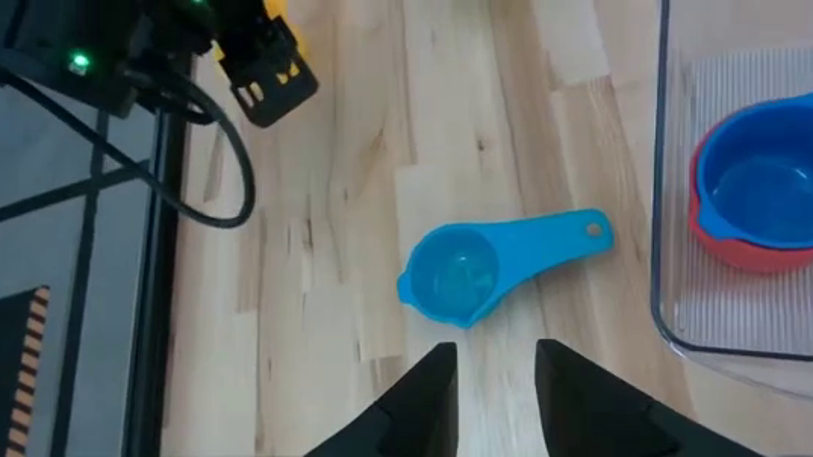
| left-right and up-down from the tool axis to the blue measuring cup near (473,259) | 0.005 metres to the right / 0.046 metres down |
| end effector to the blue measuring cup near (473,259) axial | 0.220 metres |
